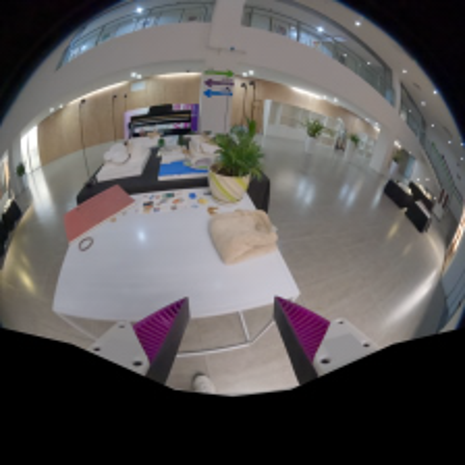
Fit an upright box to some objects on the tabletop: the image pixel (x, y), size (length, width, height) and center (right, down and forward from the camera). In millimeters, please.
beige folded cloth: [241, 235], [202, 194, 66], [32, -1, 619] mm

